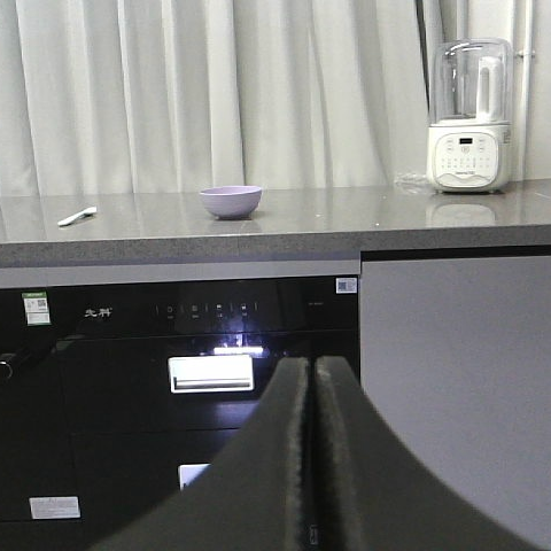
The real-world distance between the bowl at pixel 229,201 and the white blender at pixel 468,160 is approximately 0.6 m.
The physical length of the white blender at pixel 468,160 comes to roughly 0.4 m.
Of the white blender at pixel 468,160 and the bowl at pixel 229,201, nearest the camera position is the bowl.
